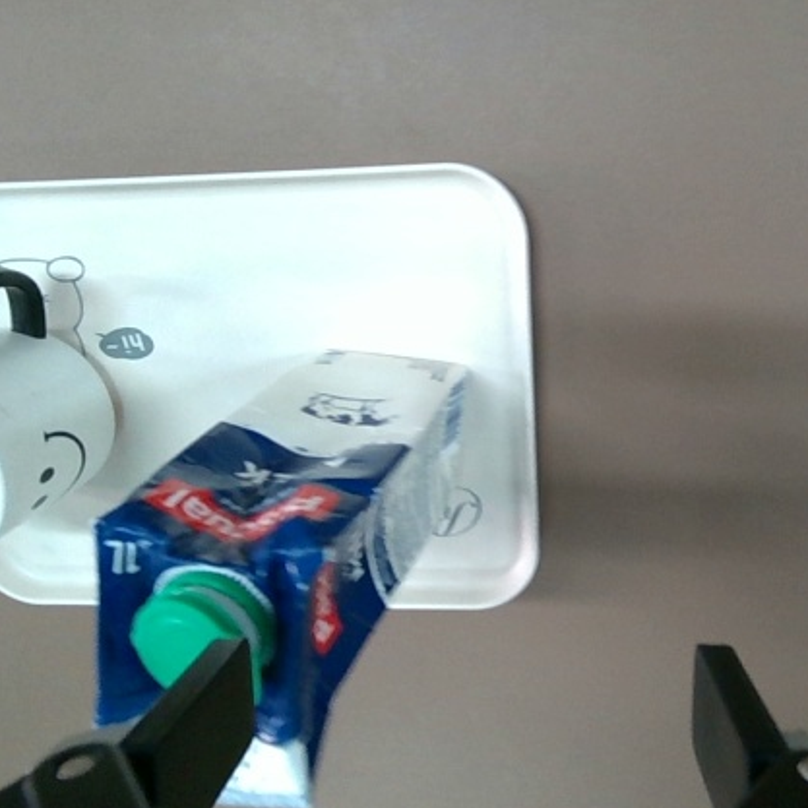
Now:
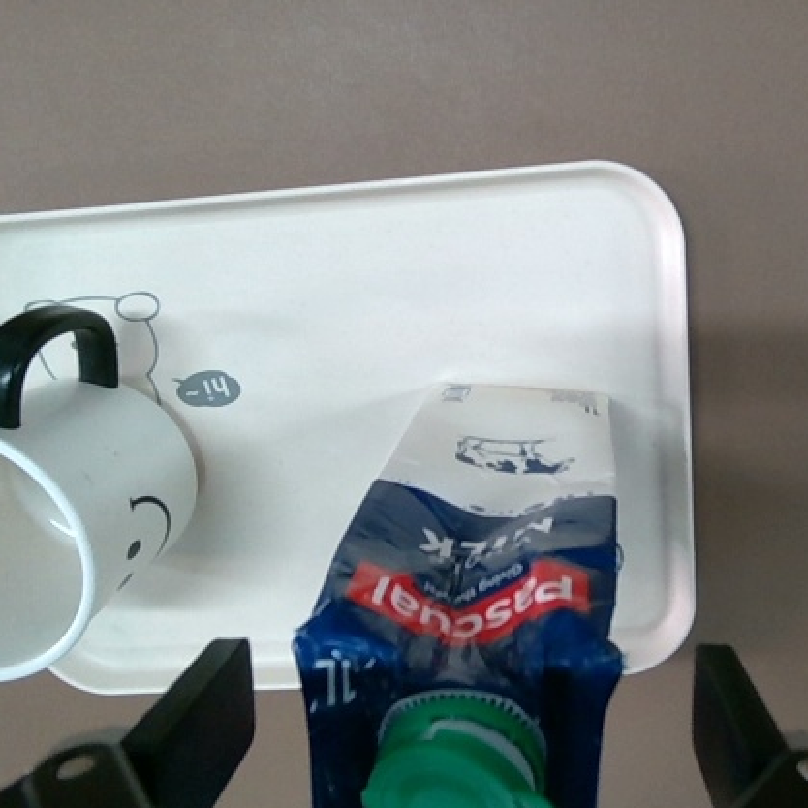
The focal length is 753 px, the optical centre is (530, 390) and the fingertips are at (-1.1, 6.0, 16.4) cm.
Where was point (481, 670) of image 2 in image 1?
[233, 556]
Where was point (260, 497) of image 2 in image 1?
[169, 439]
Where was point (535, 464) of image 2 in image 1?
[368, 418]
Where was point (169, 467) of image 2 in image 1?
[85, 408]
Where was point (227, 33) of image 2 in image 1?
[143, 36]
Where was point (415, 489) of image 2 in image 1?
[251, 431]
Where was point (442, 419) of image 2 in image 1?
[306, 378]
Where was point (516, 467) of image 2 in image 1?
[351, 420]
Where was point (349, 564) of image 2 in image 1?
[159, 479]
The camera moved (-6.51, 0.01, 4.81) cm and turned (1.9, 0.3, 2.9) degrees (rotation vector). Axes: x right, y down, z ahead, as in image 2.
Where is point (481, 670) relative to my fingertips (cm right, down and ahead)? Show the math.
Same point in image 1: (233, 556)
Lens distortion: small
Corrected for the turn = (233, 556) rotated by (-1.9, -0.3, -2.9) degrees = (235, 598)
Shift in x = 235 - 481 = -246 px
Pixels from centre = 235 - 530 = -295 px
Depth = (focal length × move right - pixels from centre × move ahead) / shift = (753 × (-6.51) - (-295) × 4.81) / (-246) = (-4902.03 - (-1418.95)) / (-246) = -3483.08 / (-246) = 14.2 cm
Right of the camera = (x - centre x) × depth / focal length = (481 - 530) × 14.2 / 753 = -0.9 cm
Down from the camera = (y - centre y) × depth / focal length = (670 - 390) × 14.2 / 753 = 5.3 cm
From the fingertips = (right, down, depth) - fingertips = (-0.9, 5.3, 14.2) - (-1.1, 6.0, 16.4) = (0.2, -0.7, -2.2) cm
Would closing now pinch that exact spot? yes
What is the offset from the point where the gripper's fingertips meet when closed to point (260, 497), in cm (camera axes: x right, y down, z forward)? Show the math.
Same point in image 1: (169, 439)
Lens distortion: small
Corrected for the turn = (169, 439) rotated by (-1.9, -0.3, -2.9) degrees = (167, 483)
Shift in x = 167 - 260 = -93 px
Pixels from centre = 167 - 530 = -363 px
Depth = (focal length × move right - pixels from centre × move ahead) / shift = (753 × (-6.51) - (-363) × 4.81) / (-93) = (-4902.03 - (-1746.03)) / (-93) = -3156 / (-93) = 33.9 cm
Right of the camera = (x - centre x) × depth / focal length = (260 - 530) × 33.9 / 753 = -12.2 cm
Down from the camera = (y - centre y) × depth / focal length = (497 - 390) × 33.9 / 753 = 4.8 cm
From the fingertips = (right, down, depth) - fingertips = (-12.2, 4.8, 33.9) - (-1.1, 6.0, 16.4) = (-11.1, -1.2, 17.5) cm
Would closing now pinch that exact spot? no
